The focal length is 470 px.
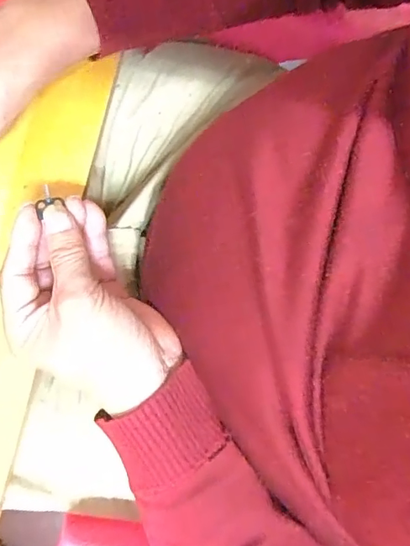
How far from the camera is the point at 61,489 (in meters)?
0.331

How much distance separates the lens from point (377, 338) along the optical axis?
0.215 meters

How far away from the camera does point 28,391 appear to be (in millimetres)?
335

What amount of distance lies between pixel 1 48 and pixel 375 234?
0.233 m

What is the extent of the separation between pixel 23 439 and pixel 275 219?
230 mm

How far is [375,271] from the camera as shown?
0.228 meters

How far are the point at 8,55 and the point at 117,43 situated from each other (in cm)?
8.2

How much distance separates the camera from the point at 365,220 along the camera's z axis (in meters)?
0.235

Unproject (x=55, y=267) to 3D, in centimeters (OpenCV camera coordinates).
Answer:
(-8.7, -0.4, 26.4)

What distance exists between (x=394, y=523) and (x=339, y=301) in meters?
0.090

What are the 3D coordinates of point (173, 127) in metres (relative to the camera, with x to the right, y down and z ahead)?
(-0.029, -0.126, 0.399)

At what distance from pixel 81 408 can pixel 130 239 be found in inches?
5.11

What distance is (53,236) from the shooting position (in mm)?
267

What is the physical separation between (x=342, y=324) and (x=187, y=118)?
24.3 centimetres

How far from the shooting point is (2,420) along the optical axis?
12.86 inches

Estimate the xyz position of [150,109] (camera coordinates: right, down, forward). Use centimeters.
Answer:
(-4.8, -14.1, 39.5)

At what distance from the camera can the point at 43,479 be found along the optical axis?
1.078 ft

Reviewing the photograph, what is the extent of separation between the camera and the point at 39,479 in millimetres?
328
